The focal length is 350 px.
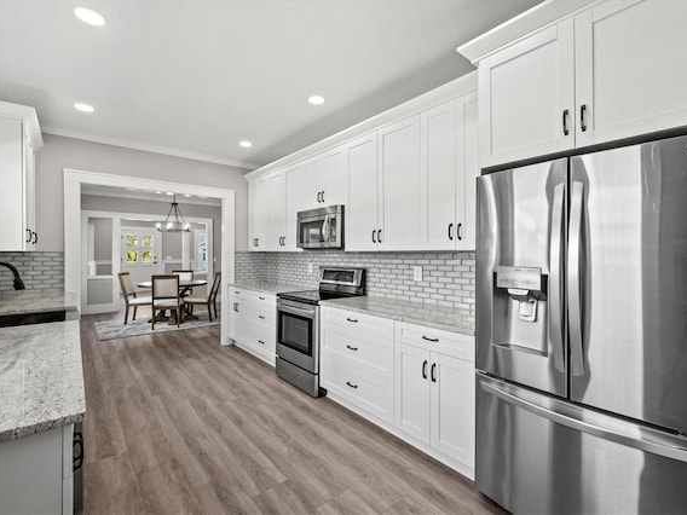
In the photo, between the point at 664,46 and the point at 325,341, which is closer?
the point at 664,46

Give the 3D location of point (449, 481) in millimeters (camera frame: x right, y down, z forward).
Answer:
(624, 1323, 2039)

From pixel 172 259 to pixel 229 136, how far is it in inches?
275

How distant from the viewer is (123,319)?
679 cm

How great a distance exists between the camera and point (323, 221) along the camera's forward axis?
11.8 ft

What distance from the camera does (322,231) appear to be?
3.61 metres

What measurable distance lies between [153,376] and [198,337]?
1.70 m

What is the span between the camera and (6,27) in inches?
82.7

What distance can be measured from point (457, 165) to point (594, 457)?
1802 millimetres

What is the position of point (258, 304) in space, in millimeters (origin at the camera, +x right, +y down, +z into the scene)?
(-1056, 577, 4281)

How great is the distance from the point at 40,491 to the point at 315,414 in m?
2.16

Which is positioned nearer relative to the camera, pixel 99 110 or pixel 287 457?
pixel 287 457

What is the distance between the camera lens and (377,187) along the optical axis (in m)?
3.06

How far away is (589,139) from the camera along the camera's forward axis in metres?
1.53

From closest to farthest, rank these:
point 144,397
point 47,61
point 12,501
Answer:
point 12,501 → point 47,61 → point 144,397

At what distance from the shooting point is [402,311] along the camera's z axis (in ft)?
8.68

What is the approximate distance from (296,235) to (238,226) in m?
1.55

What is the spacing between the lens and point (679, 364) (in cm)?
125

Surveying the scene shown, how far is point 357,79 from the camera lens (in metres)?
2.71

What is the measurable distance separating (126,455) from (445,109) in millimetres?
3243

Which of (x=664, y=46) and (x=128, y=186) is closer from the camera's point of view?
(x=664, y=46)

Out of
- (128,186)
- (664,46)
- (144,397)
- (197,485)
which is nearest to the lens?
(664,46)

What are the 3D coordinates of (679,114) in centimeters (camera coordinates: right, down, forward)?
(125, -53, 129)
